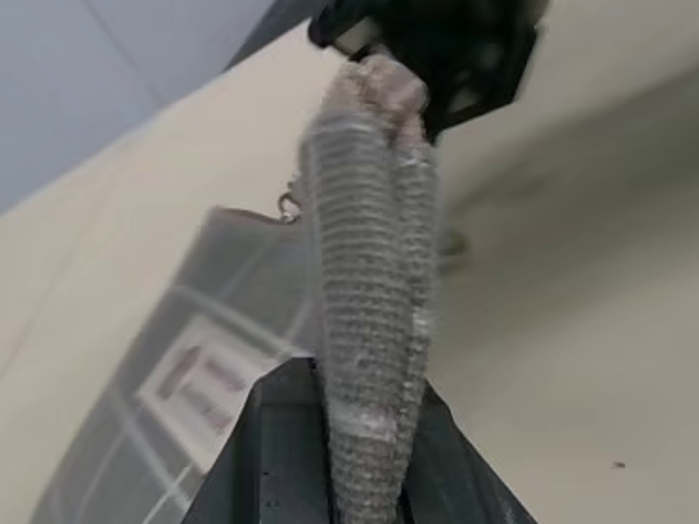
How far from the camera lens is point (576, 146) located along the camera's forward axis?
25.5cm

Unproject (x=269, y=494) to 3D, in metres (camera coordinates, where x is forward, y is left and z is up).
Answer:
(0.064, 0.007, -0.020)

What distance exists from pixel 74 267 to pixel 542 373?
1.210 ft

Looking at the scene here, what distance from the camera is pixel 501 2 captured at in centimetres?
19.7

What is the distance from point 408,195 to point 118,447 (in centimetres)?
15.1

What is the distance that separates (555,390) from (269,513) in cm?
12.3

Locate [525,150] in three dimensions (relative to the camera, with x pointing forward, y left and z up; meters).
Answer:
(0.271, -0.060, 0.038)

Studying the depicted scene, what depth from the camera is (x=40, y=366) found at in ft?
1.210

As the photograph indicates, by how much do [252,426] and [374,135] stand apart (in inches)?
1.21

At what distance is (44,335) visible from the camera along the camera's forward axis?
0.400 metres

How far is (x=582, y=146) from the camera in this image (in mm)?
253

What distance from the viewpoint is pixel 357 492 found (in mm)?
64

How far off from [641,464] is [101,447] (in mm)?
139

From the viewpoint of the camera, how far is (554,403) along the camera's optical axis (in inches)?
6.71

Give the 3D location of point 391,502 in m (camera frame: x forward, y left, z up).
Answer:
(0.065, -0.004, -0.021)

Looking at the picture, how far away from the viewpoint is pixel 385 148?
7.5 cm

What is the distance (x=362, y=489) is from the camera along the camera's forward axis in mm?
64
